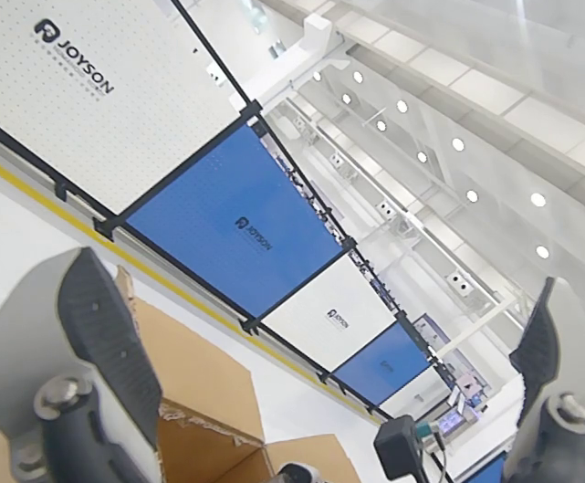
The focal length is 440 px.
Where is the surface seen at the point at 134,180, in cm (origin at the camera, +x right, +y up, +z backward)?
(-91.4, 35.5, -260.7)

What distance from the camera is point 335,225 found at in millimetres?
3522

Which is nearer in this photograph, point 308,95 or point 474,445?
point 474,445

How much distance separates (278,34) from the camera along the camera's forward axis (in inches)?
414.02

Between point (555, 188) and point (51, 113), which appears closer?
point (51, 113)

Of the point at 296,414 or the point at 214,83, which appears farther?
the point at 296,414

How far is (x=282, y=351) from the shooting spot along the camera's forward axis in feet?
13.74

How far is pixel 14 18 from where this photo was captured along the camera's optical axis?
6.368 feet

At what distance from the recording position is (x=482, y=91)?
363.97 inches

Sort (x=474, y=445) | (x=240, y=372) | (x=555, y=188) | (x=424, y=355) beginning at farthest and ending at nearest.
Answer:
(x=555, y=188)
(x=474, y=445)
(x=424, y=355)
(x=240, y=372)

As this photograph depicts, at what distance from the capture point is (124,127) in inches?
94.83

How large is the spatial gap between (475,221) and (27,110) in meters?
9.61

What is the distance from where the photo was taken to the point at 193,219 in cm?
294.1

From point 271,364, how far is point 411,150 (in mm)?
8017

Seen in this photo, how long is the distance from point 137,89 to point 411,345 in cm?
428.3

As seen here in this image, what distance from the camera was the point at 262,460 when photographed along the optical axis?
0.57m

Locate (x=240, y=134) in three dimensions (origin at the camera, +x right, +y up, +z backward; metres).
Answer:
(-0.312, 0.653, -2.721)

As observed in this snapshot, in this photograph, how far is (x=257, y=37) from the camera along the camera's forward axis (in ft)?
34.18

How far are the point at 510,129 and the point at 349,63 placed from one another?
4.13 metres

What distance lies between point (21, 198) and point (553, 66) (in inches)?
378.62

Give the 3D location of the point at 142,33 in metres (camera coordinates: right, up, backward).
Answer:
(-0.726, 1.011, -2.181)

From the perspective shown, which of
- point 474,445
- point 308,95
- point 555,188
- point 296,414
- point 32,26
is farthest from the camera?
point 308,95

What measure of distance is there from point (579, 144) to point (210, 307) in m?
8.08
